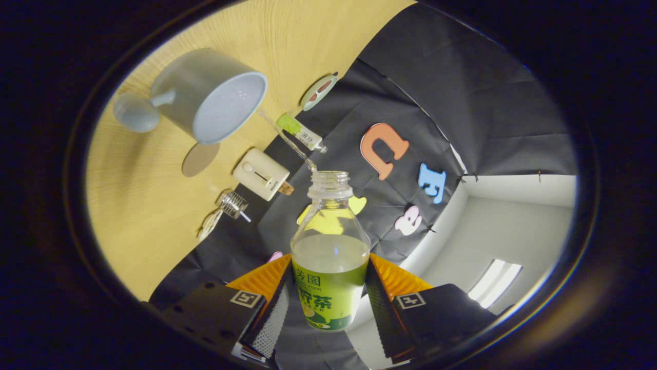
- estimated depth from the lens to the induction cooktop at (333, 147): no induction cooktop in view
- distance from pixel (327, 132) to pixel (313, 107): 17.0 centimeters
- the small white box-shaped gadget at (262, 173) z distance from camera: 48.8 centimeters
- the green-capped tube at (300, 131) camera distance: 51.5 centimeters
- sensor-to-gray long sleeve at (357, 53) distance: not in frame
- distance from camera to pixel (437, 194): 109.7 centimeters
